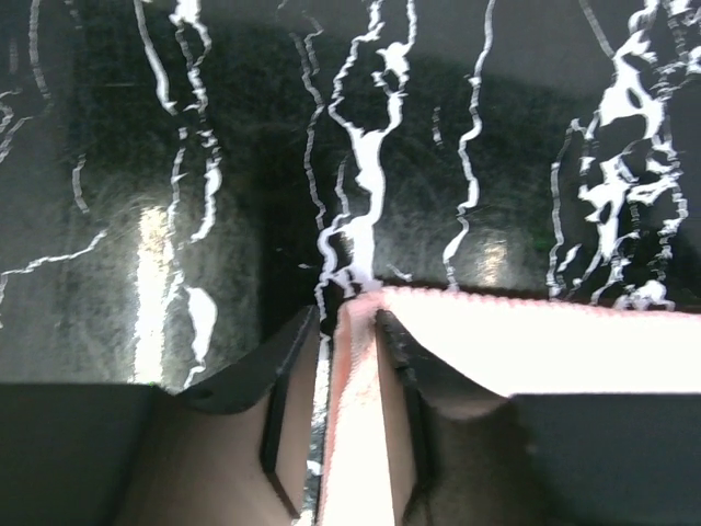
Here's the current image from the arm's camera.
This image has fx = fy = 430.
<question>Which has more distance from the camera: pixel (356,114) or pixel (535,438)?</question>
<answer>Farther: pixel (356,114)</answer>
<question>Estimate the camera's range to pixel (298,491). Report lengths in cm. A rough figure will do.</question>
<answer>Roughly 10 cm.</answer>
<question>what is distance of pixel (539,187) to the camera
Report lengths in cm. A rough figure will do.</question>
<answer>Looks like 16 cm.</answer>
<question>From where the camera is, is pixel (487,178) the more distant one compared to pixel (390,433)? Reply YES or NO.</question>
<answer>YES.</answer>
<question>Please determine how far apart pixel (535,438) and pixel (298,491) are. Report lengths in cm. A rough figure will do.</question>
<answer>I get 9 cm.</answer>
<question>What is the true 3D distance from pixel (487,178) to pixel (356,114)? Report lengths in cm. A rough figure will do.</question>
<answer>approx 5 cm</answer>
<question>What's the distance to pixel (386,136) from the camera position? Report lengths in cm. A rough figure will do.</question>
<answer>Somewhere near 14 cm.</answer>
<question>What's the length of the vector from pixel (390,433) to pixel (386,136)? Report lengths in cm. A rough figure will do.</question>
<answer>Best guess: 9 cm.</answer>
